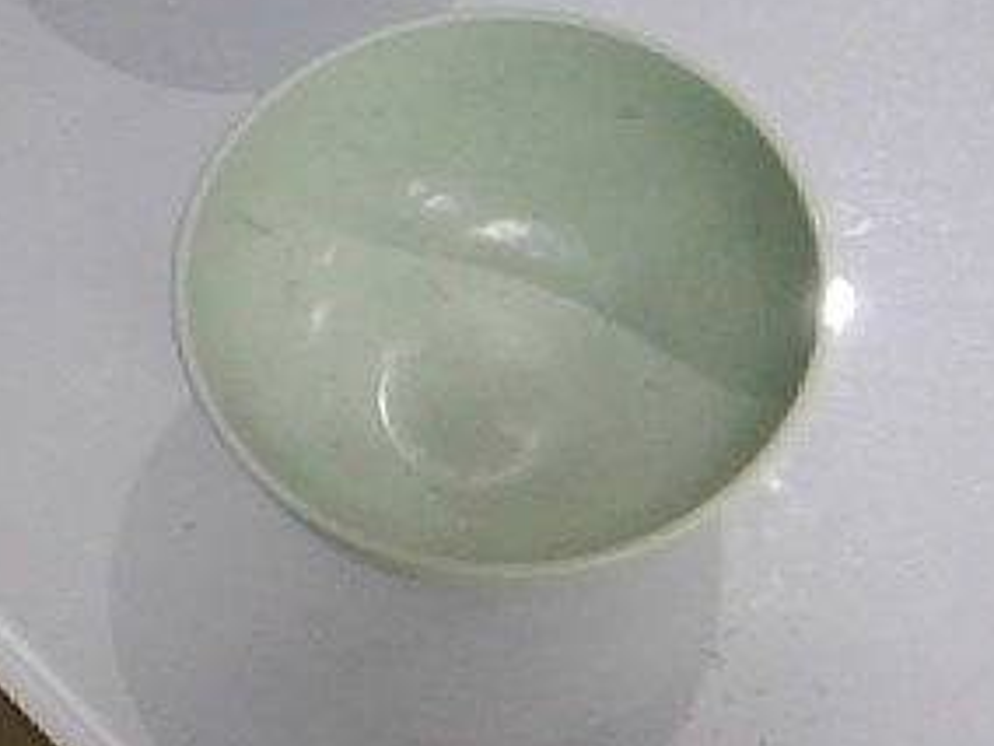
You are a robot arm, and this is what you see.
Give me the width of the green bowl, please. Reply in plain English.
I'd put it at 12.8 centimetres.

